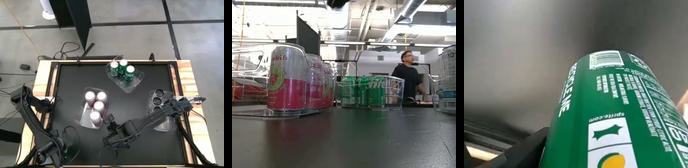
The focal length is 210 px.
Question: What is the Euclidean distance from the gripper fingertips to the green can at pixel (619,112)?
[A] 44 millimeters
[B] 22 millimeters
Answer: A

